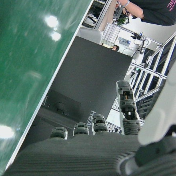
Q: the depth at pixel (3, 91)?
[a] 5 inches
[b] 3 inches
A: a
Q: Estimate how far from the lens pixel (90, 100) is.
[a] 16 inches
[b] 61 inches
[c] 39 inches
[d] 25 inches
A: d
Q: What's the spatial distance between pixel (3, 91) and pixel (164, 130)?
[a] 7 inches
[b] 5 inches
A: b
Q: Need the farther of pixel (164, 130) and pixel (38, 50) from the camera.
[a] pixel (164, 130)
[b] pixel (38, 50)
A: b
